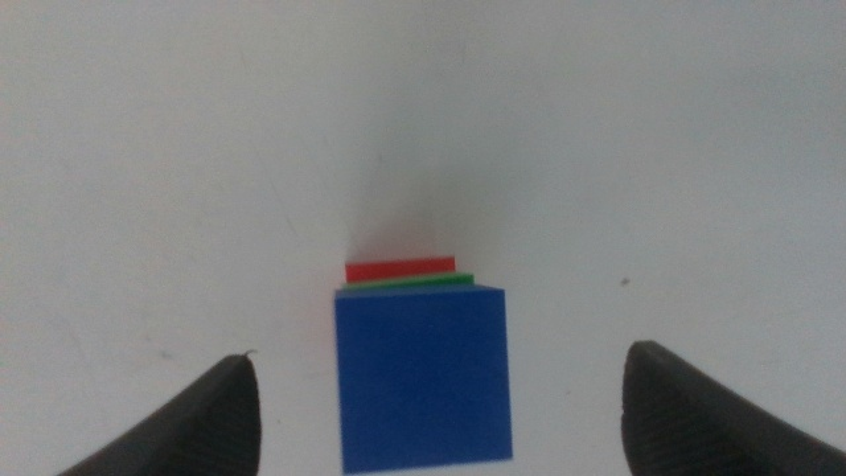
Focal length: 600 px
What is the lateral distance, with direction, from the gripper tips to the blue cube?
0.005 m left
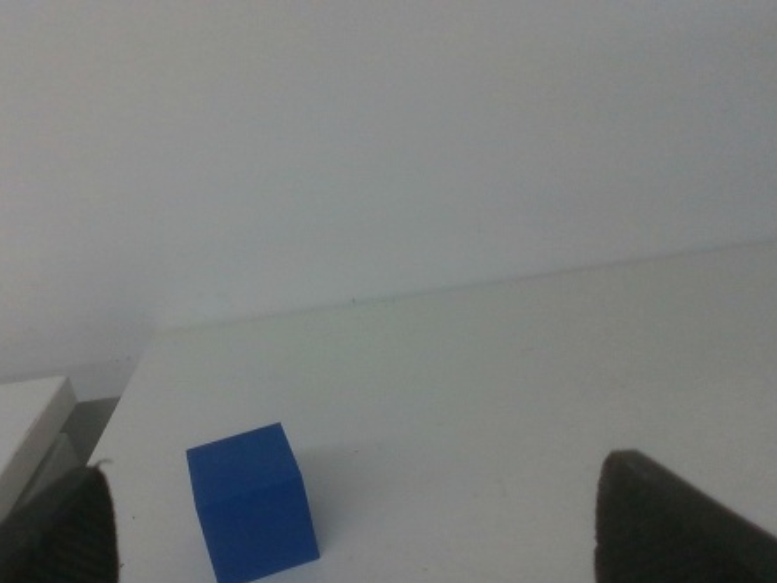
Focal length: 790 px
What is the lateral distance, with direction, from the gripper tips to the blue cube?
0.040 m left
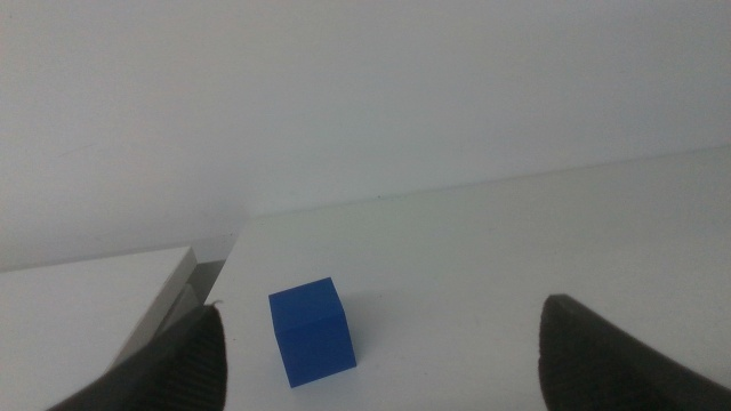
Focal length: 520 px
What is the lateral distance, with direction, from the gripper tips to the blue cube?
0.042 m left
